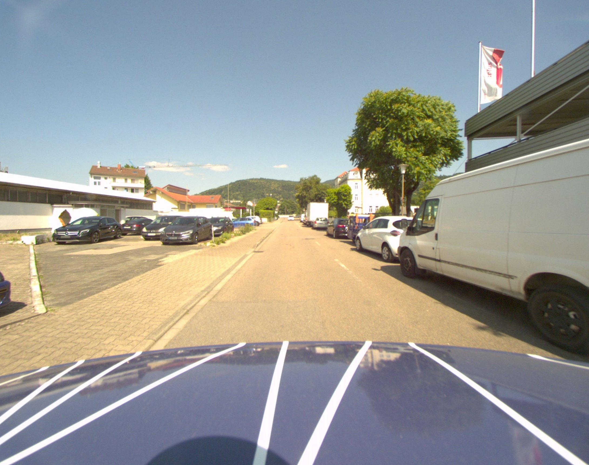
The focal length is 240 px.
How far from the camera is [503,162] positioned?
14.8 metres

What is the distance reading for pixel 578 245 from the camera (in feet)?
8.83

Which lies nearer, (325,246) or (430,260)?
(430,260)

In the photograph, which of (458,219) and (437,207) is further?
(437,207)

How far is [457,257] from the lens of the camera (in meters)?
4.41

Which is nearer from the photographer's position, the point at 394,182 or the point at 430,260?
the point at 430,260

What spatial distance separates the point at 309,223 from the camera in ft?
120

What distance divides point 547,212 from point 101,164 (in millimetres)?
88769

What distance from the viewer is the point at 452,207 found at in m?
4.61

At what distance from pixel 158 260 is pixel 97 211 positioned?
14290mm

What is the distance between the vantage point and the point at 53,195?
723 inches

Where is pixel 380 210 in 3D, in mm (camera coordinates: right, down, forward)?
(25329, -6764, 73262)

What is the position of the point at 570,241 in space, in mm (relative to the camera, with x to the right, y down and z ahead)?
(2963, 93, 2765)

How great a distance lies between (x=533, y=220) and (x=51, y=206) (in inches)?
1042

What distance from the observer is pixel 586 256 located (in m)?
2.61

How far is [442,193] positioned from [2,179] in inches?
1019

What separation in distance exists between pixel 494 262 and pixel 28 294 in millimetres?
8521

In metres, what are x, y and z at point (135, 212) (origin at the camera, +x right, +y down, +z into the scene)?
(-19.11, -2.41, 28.45)

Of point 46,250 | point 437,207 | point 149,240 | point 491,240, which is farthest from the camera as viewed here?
point 149,240

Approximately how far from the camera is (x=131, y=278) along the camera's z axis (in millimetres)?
6308

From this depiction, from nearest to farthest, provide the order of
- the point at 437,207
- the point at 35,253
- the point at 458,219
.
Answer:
the point at 458,219
the point at 437,207
the point at 35,253

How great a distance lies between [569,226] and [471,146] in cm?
1943

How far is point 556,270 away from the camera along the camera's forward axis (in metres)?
2.87
